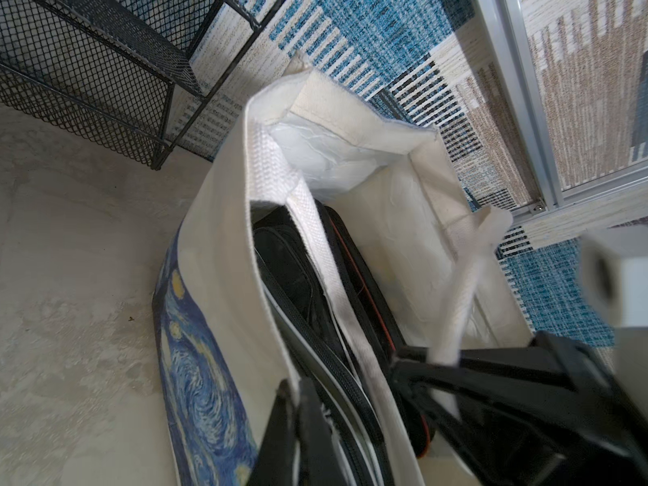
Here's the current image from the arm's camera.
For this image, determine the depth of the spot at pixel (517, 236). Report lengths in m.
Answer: roughly 0.760 m
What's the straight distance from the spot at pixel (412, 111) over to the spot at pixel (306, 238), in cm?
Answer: roughly 35.0 cm
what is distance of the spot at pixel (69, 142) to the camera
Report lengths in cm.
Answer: roughly 27.2 cm
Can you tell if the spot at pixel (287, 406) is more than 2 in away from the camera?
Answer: yep
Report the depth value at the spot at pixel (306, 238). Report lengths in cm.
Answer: roughly 18.3 cm
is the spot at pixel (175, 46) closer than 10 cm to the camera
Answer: nope
